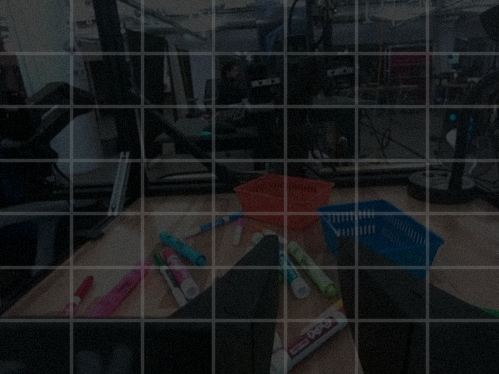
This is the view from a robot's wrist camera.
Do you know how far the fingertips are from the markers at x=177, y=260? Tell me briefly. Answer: The separation between the fingertips and the markers at x=177, y=260 measures 38.5 cm.
